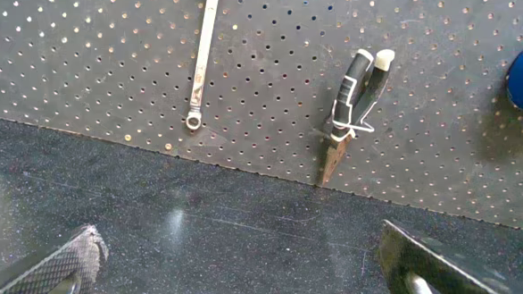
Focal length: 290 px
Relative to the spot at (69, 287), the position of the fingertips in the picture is higher.
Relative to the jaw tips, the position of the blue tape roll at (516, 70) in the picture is higher.
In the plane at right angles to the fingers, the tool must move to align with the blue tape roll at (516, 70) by 11 in to the right and 0 in up.
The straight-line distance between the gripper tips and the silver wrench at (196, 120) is 10 in.
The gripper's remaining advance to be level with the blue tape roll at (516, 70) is 10 in.
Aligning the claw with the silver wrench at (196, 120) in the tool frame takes 2 in to the left and 3 in down.
